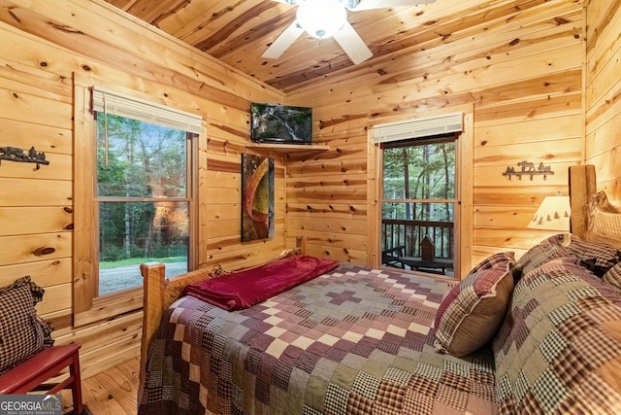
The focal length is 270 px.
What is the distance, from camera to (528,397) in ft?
2.20

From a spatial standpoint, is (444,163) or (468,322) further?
(444,163)

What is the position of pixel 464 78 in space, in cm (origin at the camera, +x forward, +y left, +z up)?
(257, -147, 123)

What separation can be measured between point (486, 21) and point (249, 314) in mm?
3002

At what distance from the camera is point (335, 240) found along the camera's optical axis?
3436 mm

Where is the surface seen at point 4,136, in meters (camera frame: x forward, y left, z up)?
(1.65, 1.89, 0.44)

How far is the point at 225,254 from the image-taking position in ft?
9.93

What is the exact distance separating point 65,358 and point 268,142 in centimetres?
257

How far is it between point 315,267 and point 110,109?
203cm

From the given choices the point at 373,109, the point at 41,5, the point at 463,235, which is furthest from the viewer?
the point at 373,109

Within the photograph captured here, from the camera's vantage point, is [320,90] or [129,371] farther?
[320,90]

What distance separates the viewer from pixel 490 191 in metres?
2.47

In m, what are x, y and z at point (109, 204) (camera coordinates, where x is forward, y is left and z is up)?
(2.18, 1.64, 0.02)

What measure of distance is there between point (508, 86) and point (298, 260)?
2.43 m

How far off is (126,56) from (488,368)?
307 cm

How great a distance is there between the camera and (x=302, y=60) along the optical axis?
297 centimetres

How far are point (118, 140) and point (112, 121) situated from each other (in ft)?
0.51

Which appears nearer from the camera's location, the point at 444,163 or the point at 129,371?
the point at 129,371

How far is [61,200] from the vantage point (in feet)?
6.17

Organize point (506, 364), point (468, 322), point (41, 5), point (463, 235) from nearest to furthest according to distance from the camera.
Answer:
1. point (506, 364)
2. point (468, 322)
3. point (41, 5)
4. point (463, 235)

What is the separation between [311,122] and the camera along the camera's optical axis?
3525 mm

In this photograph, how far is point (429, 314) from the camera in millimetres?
1492

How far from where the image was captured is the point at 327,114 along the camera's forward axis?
345cm
